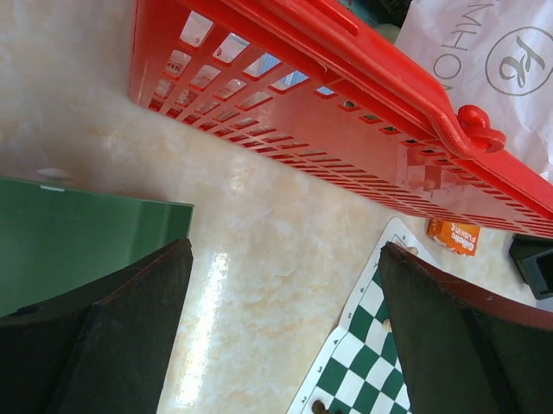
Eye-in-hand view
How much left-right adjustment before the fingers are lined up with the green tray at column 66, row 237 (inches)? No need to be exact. I'd say 7in left.
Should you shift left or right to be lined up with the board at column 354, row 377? It's right for the board at column 354, row 377.
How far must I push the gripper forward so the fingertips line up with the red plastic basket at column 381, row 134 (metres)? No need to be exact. Close to 0.07m.
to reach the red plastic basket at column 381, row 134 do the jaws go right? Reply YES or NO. YES.
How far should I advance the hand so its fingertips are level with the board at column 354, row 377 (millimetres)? About 29mm along the axis.
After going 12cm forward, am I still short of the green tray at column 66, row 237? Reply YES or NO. NO.
